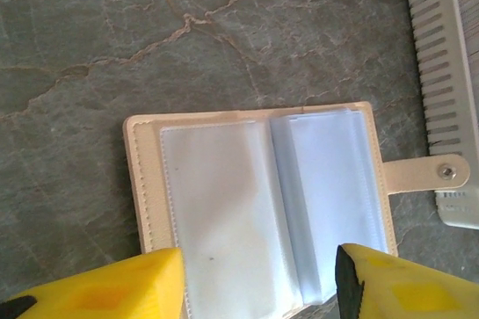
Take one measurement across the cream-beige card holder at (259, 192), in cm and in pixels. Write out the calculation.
Actual size ≈ 10.3 cm
Edge pixels: (293, 108), (305, 306)
Size in the image = sqrt((305 - 293)^2 + (306 - 108)^2) = 198 px
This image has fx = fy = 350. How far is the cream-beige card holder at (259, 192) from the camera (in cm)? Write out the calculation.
Distance from the camera = focal length * actual size / size in the image = 350 * 10.3 / 198 = 18.2 cm
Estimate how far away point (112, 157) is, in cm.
13.7
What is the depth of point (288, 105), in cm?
19.5
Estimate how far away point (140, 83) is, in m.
0.148
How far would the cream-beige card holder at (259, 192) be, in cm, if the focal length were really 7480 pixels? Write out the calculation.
Distance from the camera = focal length * actual size / size in the image = 7480 * 10.3 / 198 = 389.1 cm
